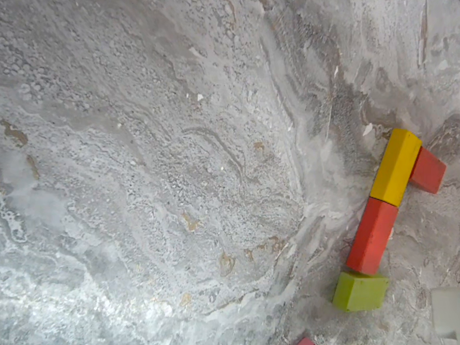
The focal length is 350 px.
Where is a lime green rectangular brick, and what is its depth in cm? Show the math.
Position in the image: (360, 290)
Edges: (357, 311), (363, 274)
Apparent size = √((363 − 357)² + (311 − 274)²) = 37 px
Physical size ≈ 3.2 cm
Distance = focal length × physical size / apparent size = 350 × 3.2 / 37 = 30.3 cm
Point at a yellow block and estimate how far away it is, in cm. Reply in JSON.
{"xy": [402, 153], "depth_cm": 29.4}
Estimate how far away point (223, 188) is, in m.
0.211
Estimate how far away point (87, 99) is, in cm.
15.6
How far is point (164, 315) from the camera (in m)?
0.208
